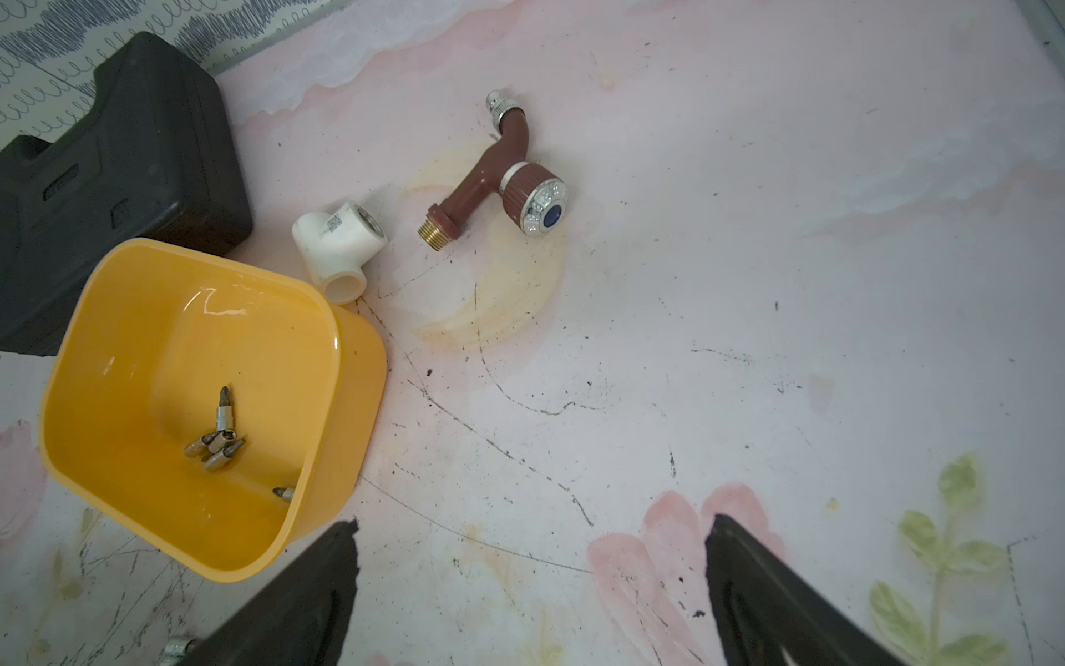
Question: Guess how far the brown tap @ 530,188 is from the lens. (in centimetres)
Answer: Its depth is about 22.6 centimetres.

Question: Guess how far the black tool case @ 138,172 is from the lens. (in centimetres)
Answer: Its depth is about 28.6 centimetres.

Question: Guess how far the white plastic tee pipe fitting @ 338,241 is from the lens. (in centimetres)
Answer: Its depth is about 26.2 centimetres.

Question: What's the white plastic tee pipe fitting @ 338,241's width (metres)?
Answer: Best guess: 0.059 metres.

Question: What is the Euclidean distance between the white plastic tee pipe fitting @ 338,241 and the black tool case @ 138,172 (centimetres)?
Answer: It's about 17.7 centimetres.

